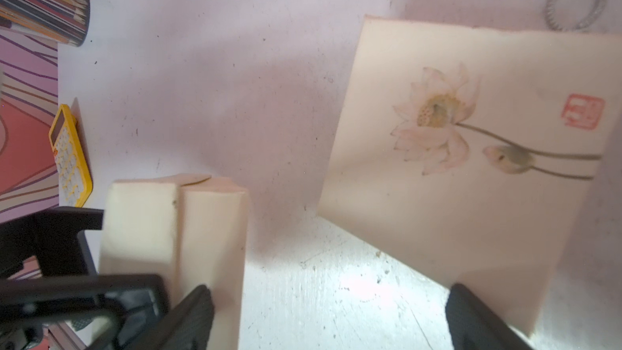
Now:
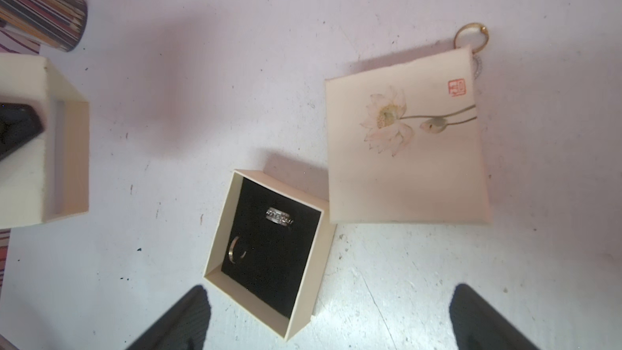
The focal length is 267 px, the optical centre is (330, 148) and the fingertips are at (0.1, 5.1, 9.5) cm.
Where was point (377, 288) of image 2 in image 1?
[432, 327]
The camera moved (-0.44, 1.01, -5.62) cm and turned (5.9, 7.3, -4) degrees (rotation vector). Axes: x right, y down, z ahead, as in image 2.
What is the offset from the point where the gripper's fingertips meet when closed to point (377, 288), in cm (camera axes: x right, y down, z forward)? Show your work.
Match in image 1: (432, 327)
Lens distortion: small
Without the rotation = (432, 327) rotated by (-5.9, -7.3, 4) degrees = (387, 368)
Disparity in y = 368 - 288 = 80 px
Pixels from centre = 368 - 148 = 220 px
Depth = (focal length · move down - pixels from centre · move ahead) / disparity = (267 · 1.01 - 220 · (-5.62)) / 80 = (269.67 - (-1236.4)) / 80 = 1506.07 / 80 = 18.8 cm
Right of the camera ≈ 3.4 cm
Down from the camera ≈ 9.3 cm
From the fingertips = (right, down, depth) - fingertips = (3.4, 9.3, 18.8) - (0.1, 5.1, 9.5) = (3.3, 4.2, 9.3) cm
If I closed now, would that point be between the fingertips? no
